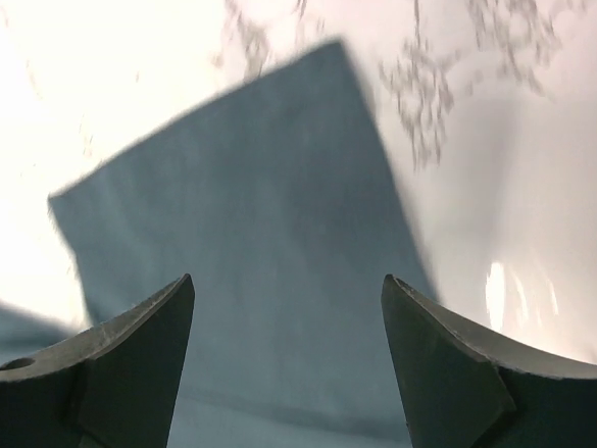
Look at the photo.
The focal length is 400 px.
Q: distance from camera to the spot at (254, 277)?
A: 0.209 metres
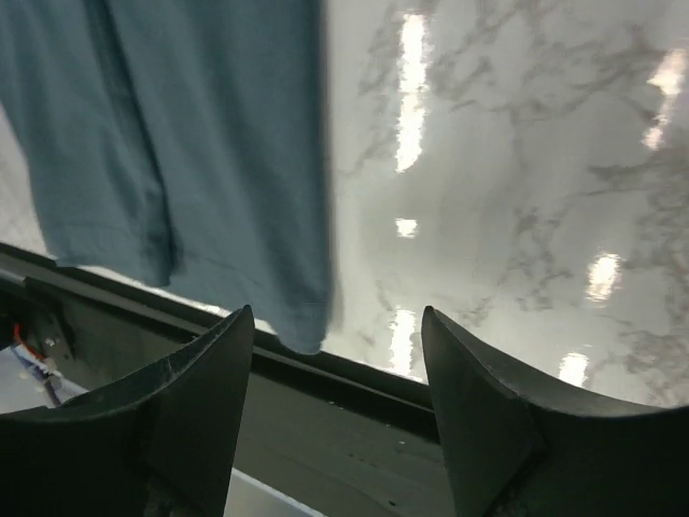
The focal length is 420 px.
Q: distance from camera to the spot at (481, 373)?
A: 0.088 metres
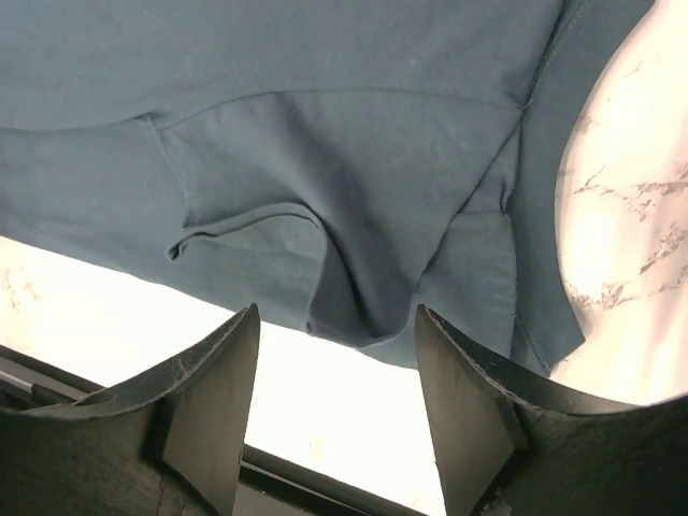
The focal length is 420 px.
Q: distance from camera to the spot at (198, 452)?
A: 0.085 metres
